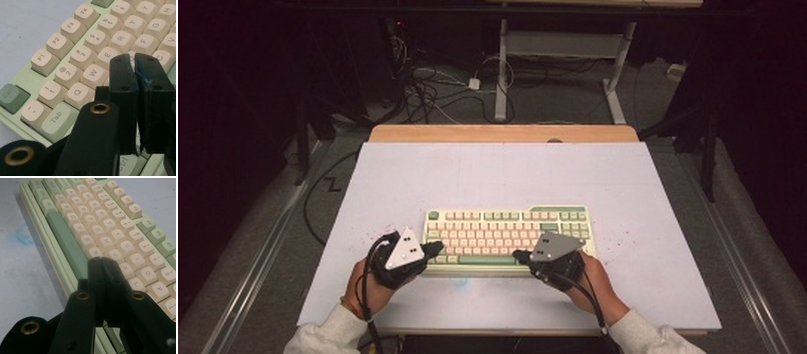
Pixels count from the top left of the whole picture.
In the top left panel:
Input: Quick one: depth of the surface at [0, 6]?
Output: The distance between the lens and the surface at [0, 6] is 33.8 centimetres.
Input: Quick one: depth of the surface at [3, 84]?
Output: The distance between the lens and the surface at [3, 84] is 24.9 centimetres.
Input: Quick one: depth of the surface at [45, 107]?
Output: The distance between the lens and the surface at [45, 107] is 16.9 centimetres.
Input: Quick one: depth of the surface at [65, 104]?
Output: The distance between the lens and the surface at [65, 104] is 16.6 centimetres.
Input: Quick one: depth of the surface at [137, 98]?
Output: The distance between the lens and the surface at [137, 98] is 8.3 centimetres.
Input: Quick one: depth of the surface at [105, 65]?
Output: The distance between the lens and the surface at [105, 65] is 17.5 centimetres.
